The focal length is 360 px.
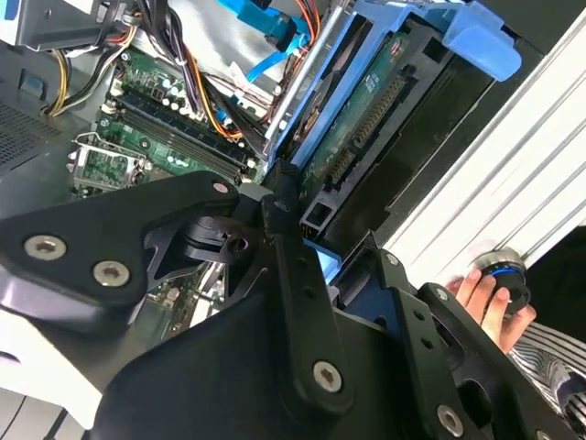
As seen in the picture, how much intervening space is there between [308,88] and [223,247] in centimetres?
14.1

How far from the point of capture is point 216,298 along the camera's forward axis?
488mm

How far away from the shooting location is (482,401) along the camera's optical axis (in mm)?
94

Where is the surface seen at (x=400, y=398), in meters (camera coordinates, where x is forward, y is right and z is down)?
(0.076, 0.023, 0.038)

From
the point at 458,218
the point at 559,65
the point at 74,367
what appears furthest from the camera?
the point at 458,218

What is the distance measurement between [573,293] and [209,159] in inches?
26.80

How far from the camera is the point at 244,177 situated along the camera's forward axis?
379 mm

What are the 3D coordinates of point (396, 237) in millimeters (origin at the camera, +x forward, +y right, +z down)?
(454, 130, 26)

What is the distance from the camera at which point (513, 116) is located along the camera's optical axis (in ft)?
1.227

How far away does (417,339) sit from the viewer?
8.6cm

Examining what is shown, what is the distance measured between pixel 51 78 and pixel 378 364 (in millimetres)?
415

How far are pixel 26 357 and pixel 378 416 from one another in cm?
6.7

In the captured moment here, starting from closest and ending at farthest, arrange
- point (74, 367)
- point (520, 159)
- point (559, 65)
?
point (74, 367)
point (559, 65)
point (520, 159)

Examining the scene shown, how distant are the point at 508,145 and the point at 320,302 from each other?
1.292ft

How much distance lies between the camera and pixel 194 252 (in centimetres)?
10.6

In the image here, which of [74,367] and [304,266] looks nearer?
[74,367]

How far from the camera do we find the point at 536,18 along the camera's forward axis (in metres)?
0.180

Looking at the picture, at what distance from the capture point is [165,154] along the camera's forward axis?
385mm

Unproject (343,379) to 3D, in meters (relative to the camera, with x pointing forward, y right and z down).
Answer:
(0.067, 0.010, 0.030)

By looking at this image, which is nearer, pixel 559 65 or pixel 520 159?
pixel 559 65

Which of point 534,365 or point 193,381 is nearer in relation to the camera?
point 193,381

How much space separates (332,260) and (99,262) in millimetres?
85

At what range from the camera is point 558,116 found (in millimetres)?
372
